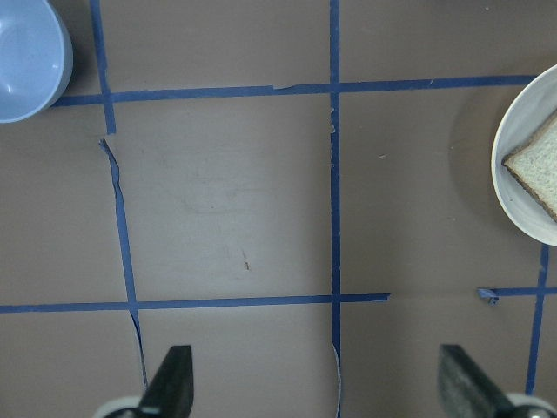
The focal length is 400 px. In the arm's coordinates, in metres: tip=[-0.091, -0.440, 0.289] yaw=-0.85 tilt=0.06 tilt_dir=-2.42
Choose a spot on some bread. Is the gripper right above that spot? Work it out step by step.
Bread: at (533, 163)
Going straight down, the gripper lands at: (293, 215)
Error right in the image ≈ 0.250 m
Error up in the image ≈ 0.052 m
Image right, in the arm's axes = (cos(yaw), sin(yaw)) = (cos(-0.85), sin(-0.85)) = (0.660, -0.751)
Image up, in the arm's axes = (-sin(yaw), cos(yaw)) = (0.751, 0.660)
Move = error right * image right + error up * image up = 0.250 * (0.660, -0.751) + 0.052 * (0.751, 0.660) = (0.204, -0.153) m
Goal = tip + move = (-0.091, -0.440) + (0.204, -0.153) = (0.113, -0.593) m
Length of the move = sqrt(0.204^2 + (-0.153)^2) = 0.255 m
Lined up (within 0.02 m)? 0.255 >= 0.02, so no
